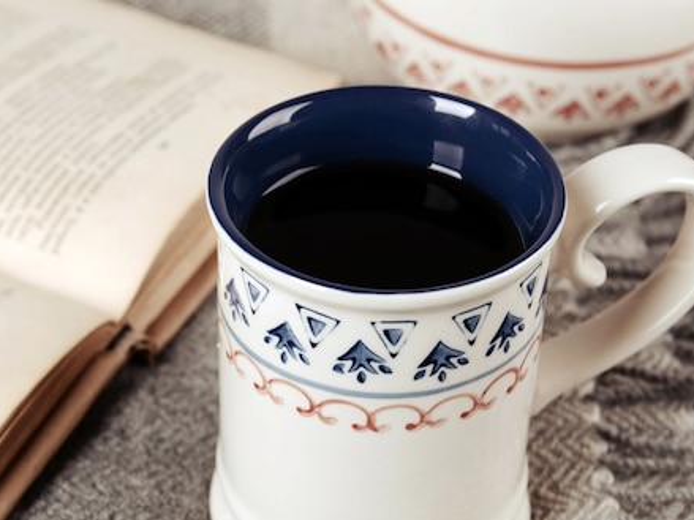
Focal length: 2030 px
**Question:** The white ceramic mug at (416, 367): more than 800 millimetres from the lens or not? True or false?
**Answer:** False

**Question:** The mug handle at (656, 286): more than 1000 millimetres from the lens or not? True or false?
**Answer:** False

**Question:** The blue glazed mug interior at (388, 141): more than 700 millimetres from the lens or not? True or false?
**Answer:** False

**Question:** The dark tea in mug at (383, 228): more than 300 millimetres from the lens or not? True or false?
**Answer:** True

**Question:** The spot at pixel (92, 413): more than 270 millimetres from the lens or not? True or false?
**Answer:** True

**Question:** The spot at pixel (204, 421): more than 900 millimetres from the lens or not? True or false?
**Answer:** False

